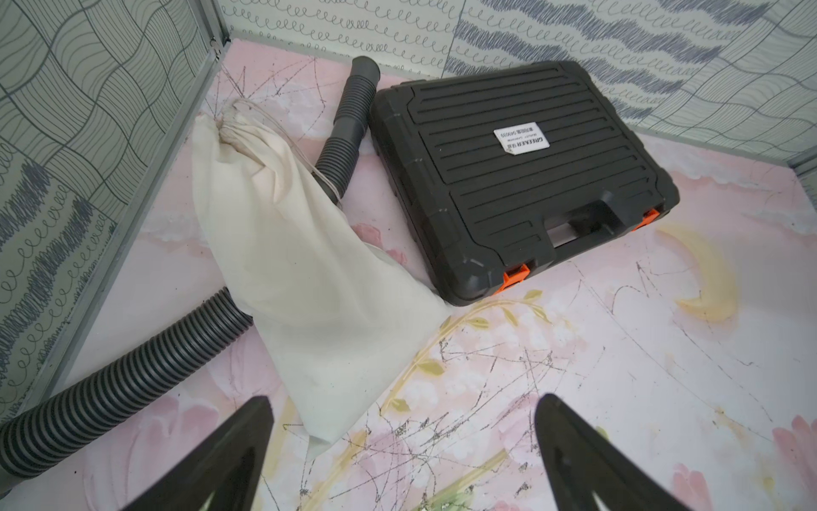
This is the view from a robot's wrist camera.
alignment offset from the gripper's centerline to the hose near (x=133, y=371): 226 mm to the left, 107 mm down
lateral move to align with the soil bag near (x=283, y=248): 98 mm to the left
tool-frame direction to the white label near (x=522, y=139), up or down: up
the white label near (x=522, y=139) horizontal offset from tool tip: 156 mm to the right
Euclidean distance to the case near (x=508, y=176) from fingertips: 310 mm
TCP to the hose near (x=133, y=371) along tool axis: 108 mm
